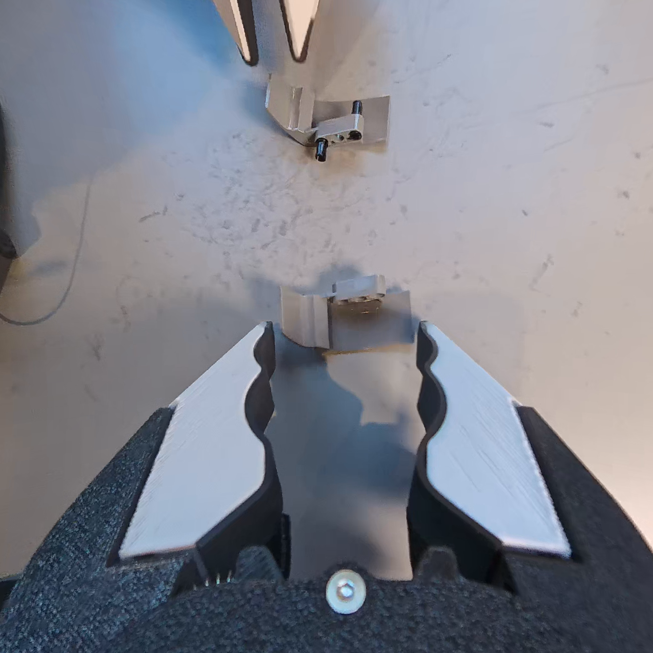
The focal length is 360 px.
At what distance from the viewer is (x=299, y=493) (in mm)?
146

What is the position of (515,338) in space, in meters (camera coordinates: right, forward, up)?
(0.081, 0.147, -0.005)

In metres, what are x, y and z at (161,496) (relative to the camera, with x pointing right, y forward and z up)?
(-0.032, 0.069, -0.033)

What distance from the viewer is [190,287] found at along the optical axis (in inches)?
6.98

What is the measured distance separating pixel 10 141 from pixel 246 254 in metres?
0.150

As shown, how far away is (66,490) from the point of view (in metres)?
0.162

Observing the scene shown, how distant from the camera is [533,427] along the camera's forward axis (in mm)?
80

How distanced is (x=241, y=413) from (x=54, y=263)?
0.533 feet

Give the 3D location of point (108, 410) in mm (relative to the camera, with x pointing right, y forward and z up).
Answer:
(-99, 169, -39)

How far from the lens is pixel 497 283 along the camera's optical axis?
0.154 metres

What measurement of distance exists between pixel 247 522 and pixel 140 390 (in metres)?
0.125

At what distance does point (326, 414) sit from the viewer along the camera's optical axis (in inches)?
6.00

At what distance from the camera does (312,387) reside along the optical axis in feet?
0.513

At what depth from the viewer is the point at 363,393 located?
152mm

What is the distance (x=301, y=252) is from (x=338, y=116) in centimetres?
7.2

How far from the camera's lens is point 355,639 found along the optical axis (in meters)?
0.043

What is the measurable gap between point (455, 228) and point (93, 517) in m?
0.162
